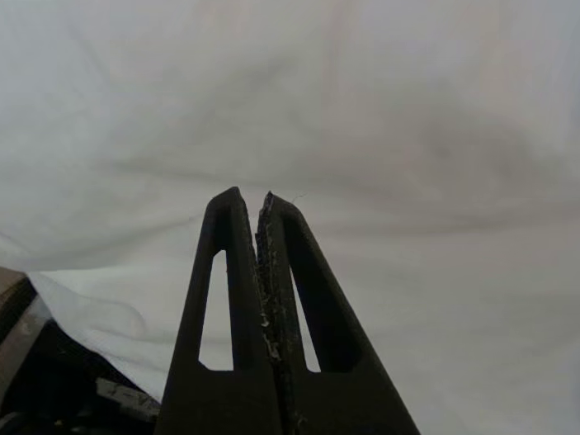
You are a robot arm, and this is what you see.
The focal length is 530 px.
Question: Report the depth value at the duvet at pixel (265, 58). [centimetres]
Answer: approximately 21.2 cm

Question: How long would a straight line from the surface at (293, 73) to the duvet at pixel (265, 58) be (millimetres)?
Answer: approximately 13 mm

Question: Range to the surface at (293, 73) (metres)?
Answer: approximately 0.216 m

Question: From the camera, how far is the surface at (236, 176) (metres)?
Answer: approximately 0.246 m

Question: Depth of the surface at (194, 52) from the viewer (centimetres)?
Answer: approximately 20.8 cm

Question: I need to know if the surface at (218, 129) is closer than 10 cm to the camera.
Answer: no

